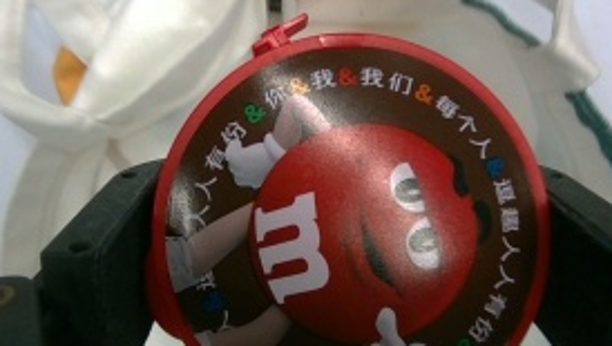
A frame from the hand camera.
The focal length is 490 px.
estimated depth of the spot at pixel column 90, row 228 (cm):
7
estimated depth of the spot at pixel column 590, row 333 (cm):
7
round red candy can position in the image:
column 347, row 226
